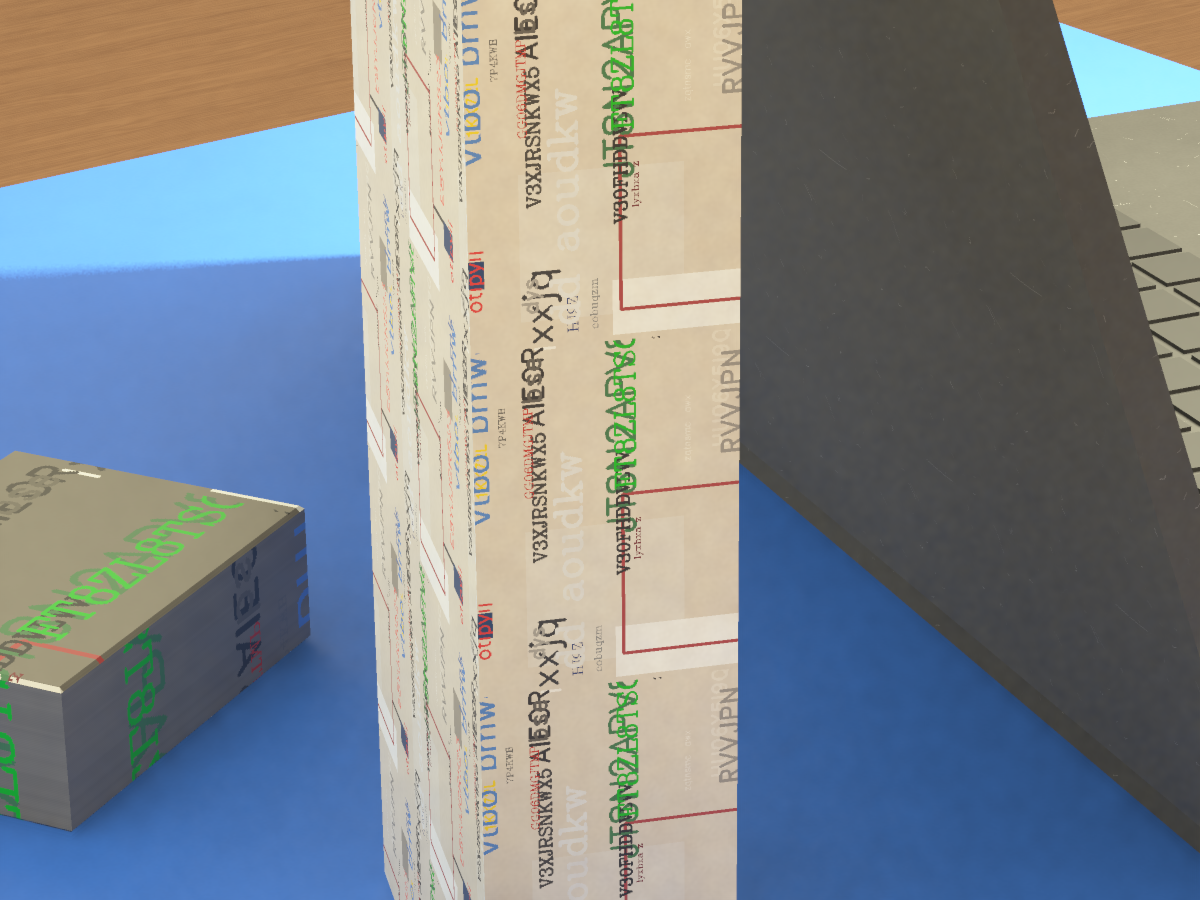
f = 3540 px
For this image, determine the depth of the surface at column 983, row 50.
52.2 cm
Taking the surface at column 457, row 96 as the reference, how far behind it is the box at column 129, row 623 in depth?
17.2 cm
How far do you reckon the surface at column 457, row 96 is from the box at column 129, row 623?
20.0 cm
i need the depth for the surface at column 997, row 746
65.3 cm
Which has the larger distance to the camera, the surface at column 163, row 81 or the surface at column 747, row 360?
the surface at column 163, row 81
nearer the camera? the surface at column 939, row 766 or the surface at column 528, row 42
the surface at column 528, row 42
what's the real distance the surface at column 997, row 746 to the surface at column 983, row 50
17.4 cm
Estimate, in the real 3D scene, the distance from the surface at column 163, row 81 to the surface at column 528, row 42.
367.2 cm
